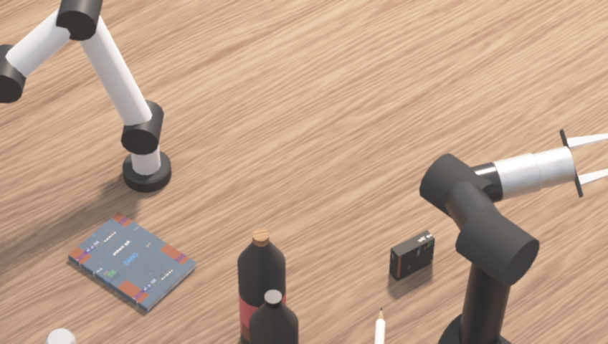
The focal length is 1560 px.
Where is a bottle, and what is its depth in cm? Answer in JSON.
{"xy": [259, 276], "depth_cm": 280.0}
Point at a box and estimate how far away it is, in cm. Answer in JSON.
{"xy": [411, 255], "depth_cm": 306.6}
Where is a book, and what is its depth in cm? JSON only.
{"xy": [133, 261], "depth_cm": 311.1}
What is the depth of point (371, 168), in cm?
330.6
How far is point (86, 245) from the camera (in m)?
3.139
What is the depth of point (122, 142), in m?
3.155
